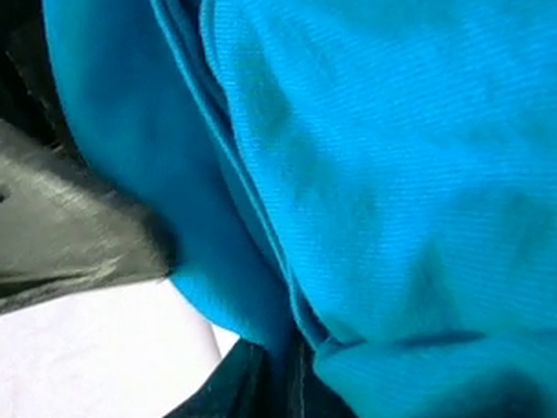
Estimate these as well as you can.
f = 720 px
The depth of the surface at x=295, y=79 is 9.4 centimetres.
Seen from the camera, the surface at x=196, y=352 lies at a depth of 56.7 centimetres.
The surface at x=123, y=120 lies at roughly 13.6 centimetres from the camera.
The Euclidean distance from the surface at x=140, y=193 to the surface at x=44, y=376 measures 44.9 centimetres.
